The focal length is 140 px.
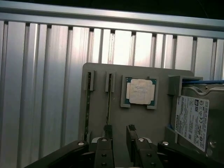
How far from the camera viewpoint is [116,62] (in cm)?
25.8

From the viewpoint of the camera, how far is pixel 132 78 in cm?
24.2

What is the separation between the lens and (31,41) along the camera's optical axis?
0.254 m

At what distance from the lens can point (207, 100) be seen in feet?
0.529

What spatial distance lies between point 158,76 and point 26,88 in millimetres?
245

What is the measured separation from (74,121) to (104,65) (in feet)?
0.385

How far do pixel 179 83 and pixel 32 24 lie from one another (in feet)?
0.917

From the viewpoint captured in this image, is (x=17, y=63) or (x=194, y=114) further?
(x=17, y=63)

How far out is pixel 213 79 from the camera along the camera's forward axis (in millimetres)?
264

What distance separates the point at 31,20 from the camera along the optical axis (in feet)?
0.830

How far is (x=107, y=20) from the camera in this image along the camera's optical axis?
0.850 feet

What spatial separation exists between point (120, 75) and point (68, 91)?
101 millimetres

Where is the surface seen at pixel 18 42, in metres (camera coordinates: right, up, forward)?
(-0.173, 0.080, 0.253)

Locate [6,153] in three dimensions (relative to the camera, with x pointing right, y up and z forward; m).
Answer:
(-0.195, -0.125, 0.253)

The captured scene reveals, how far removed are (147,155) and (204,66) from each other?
0.250 metres

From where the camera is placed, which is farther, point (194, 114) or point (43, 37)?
point (43, 37)

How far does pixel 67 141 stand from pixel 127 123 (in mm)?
117

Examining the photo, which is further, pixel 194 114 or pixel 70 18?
pixel 70 18

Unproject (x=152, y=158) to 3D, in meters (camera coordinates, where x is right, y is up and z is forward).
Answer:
(0.024, -0.042, 0.079)

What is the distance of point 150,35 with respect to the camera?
26.0 centimetres

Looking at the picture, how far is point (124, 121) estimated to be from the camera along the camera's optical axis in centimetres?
25.2
